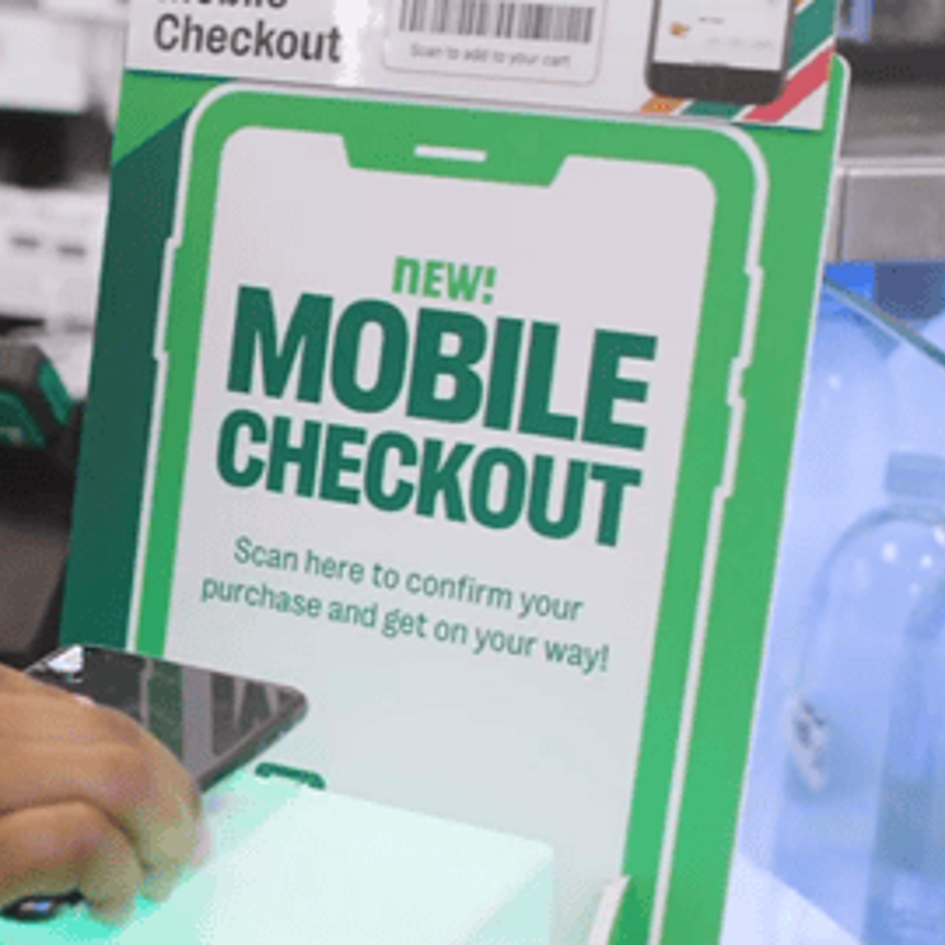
Let me know the depth of the black smartphone at pixel <173, 719>. Tell me briefly.

The black smartphone at pixel <173, 719> sits about 81.0 centimeters away.

Tell me the distance between the camera and the point at <232, 414>. Tell me briefly.

Roughly 94.2 centimeters from the viewpoint.

Please report the distance between the lens and the point at <400, 295>. Tell me briefly.

Approximately 92.3 centimeters.

How far back from the lens is the point at <50, 509>? Tell me briefly.

112.8 centimeters from the camera.

How far back from the lens is the point at <397, 719>? Tell me briefly.

The camera is 92.1 centimeters from the point at <397, 719>.

What's the length of the vector from the point at <400, 295> to the black smartphone at pixel <173, 719>? Tell me briefly.

19.5 centimeters or so.

